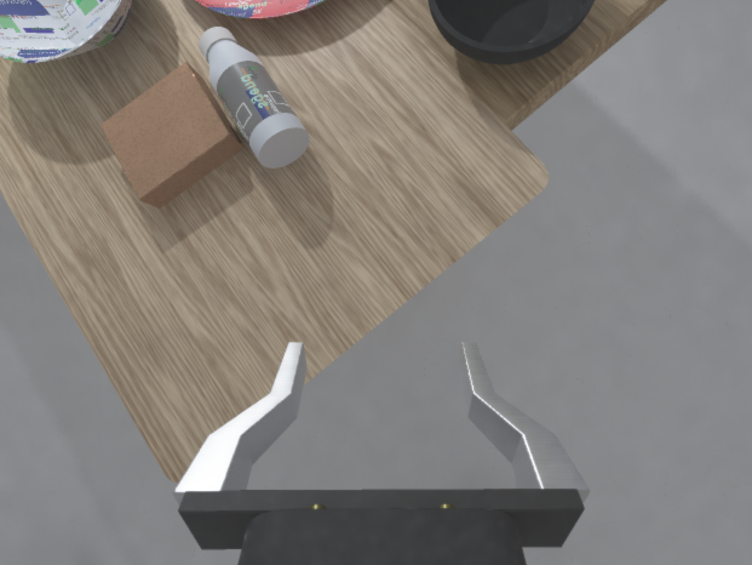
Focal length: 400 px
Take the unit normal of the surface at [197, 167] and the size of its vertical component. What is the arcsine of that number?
1°
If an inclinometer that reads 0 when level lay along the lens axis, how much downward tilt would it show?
77°
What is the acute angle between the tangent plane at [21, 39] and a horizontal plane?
45°
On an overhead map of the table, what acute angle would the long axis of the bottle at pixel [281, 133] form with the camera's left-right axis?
57°
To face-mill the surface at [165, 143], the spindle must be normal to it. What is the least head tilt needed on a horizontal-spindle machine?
90°
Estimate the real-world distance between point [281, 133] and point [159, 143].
11.5 centimeters
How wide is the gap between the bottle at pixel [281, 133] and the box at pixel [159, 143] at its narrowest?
0.8 centimeters
